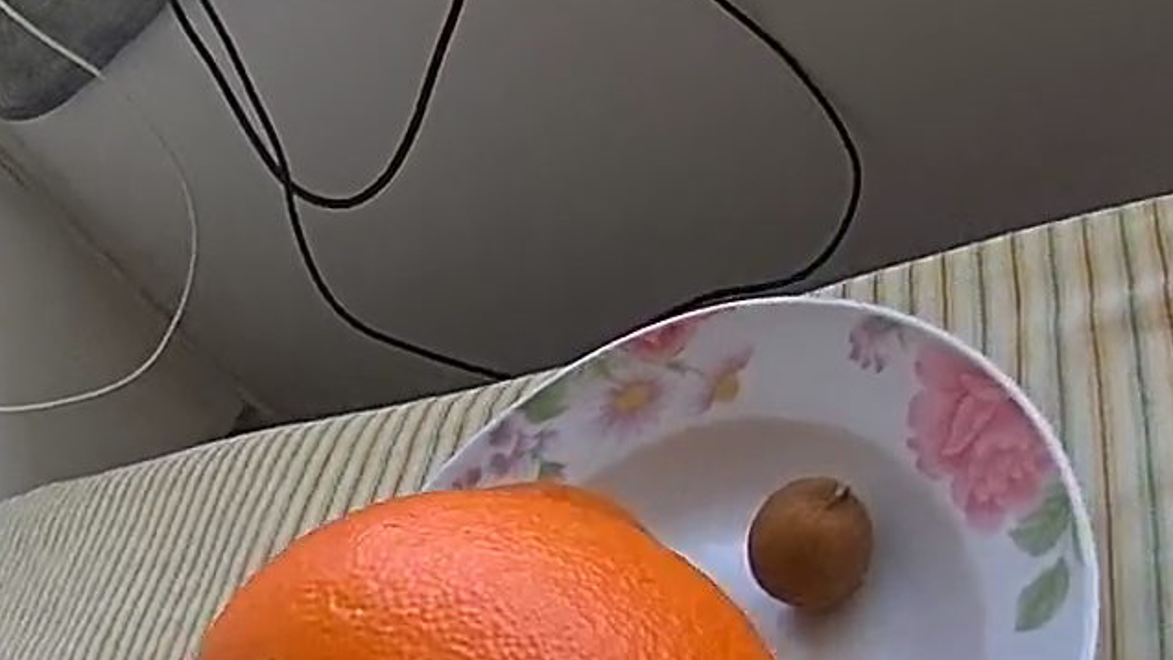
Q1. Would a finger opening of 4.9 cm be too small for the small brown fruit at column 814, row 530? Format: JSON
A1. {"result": false}

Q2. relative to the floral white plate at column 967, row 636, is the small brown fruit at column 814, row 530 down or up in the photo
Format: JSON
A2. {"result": "up"}

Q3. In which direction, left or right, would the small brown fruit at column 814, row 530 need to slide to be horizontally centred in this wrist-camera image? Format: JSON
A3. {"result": "left"}

